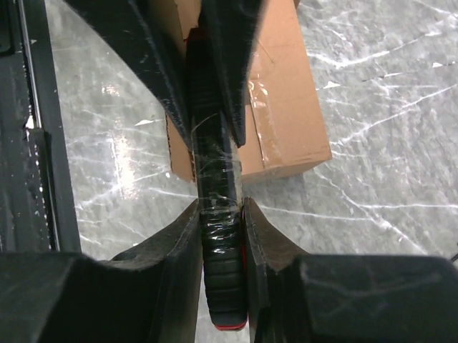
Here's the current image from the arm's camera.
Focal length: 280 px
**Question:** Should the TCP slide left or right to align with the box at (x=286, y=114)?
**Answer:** right

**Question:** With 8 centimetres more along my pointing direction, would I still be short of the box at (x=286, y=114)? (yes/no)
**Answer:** yes

